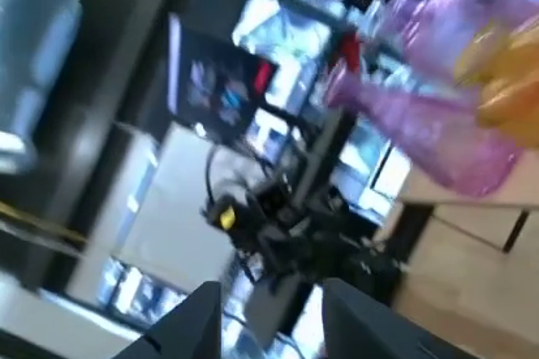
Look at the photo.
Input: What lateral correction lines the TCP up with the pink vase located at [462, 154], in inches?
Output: right 6.3 in
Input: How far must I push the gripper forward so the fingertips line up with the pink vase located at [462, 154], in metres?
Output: 0.218 m
